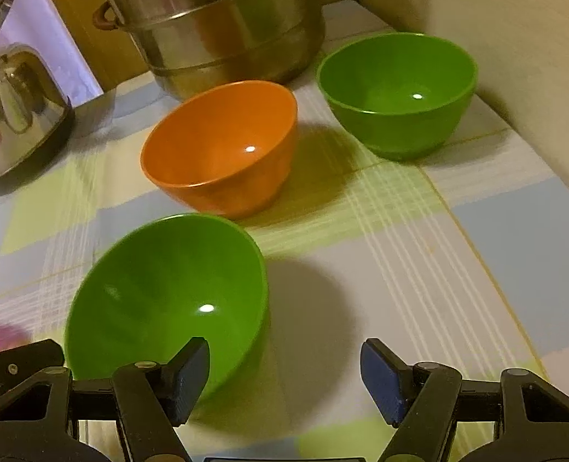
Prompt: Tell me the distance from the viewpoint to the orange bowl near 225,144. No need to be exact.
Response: 41 centimeters

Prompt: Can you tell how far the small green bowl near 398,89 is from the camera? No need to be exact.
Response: 40 centimeters

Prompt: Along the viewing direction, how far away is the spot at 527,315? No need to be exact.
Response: 25 centimeters

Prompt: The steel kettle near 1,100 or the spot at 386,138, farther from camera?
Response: the steel kettle near 1,100

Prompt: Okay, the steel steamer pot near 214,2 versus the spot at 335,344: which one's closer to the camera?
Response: the spot at 335,344

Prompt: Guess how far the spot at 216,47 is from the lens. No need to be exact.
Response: 44 centimeters

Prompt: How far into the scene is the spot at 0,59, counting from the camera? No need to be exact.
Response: 46 centimeters

